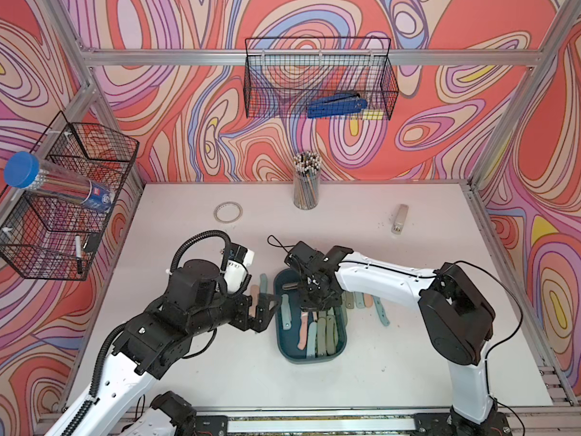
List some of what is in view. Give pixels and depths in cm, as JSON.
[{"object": "masking tape roll", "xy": [228, 212], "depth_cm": 115.1}, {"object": "blue tool in basket", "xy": [349, 103], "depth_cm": 92.2}, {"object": "pencil holder cup", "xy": [306, 165], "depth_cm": 101.8}, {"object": "clear bottle blue cap", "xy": [23, 170], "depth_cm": 63.3}, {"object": "aluminium base rail", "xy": [264, 434], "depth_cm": 75.9}]
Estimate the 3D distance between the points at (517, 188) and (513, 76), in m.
0.316
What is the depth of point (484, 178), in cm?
122.5
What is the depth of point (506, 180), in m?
1.101
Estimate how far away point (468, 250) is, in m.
1.055
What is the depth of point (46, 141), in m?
0.785
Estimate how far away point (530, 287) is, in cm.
99.0
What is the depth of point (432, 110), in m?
1.065
